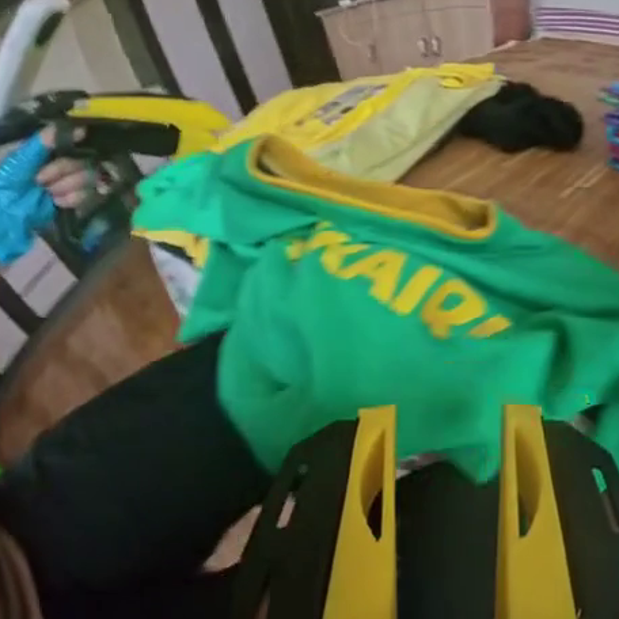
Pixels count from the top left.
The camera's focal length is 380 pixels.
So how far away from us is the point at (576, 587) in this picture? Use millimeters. About 42 mm.
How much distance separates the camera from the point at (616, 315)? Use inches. About 7.9 in.
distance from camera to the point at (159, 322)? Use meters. About 1.827 m.
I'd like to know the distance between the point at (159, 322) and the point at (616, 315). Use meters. About 1.867 m.
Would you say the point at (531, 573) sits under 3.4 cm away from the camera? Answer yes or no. No.
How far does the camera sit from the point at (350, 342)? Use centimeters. About 26.3 cm.
